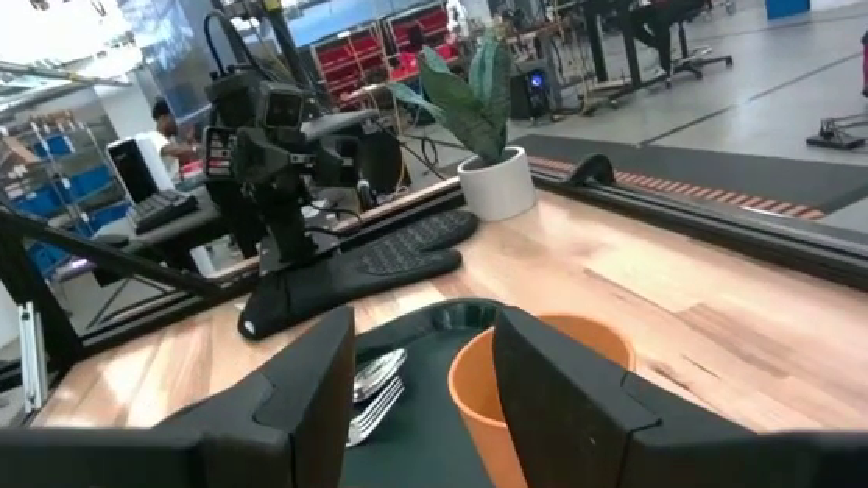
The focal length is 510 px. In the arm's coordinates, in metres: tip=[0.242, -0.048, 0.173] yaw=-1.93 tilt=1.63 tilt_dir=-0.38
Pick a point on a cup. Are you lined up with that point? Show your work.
Cup: pixel (493, 445)
Where the gripper would land if lowered vertically: below the image
Gap right in the image ≈ 0.006 m
Gap up in the image ≈ 0.086 m
Image right, in the arm's axes = (cos(yaw), sin(yaw)) = (cos(-1.93), sin(-1.93)) = (-0.352, -0.936)
Image up, in the arm's axes = (-sin(yaw), cos(yaw)) = (0.936, -0.352)
Move = gap right × image right + gap up × image up = 0.006 × (-0.352, -0.936) + 0.086 × (0.936, -0.352) = (0.078, -0.036) m
Target = tip + move = (0.242, -0.048) + (0.078, -0.036) = (0.320, -0.084) m
Distance to move = √(0.078² + (-0.036)²) = 0.086 m
Lined up (within 0.02 m)? 0.086 ≥ 0.02, so no
